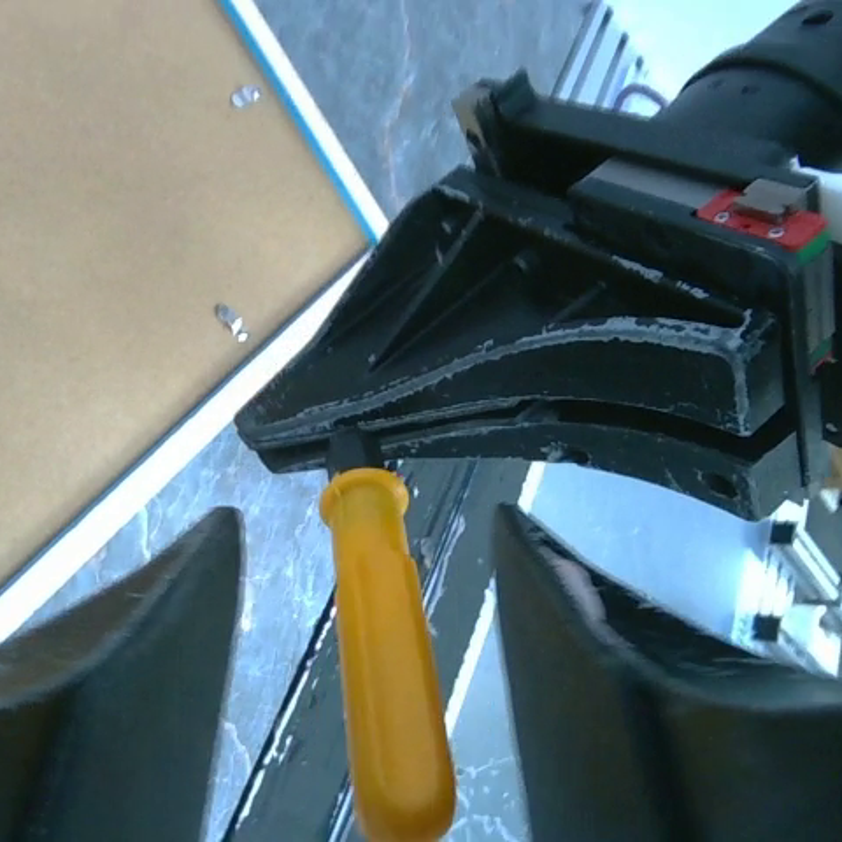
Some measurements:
Query: Straight-line distance, gripper fingertips to the screwdriver, in inches?
Result: 1.3 inches
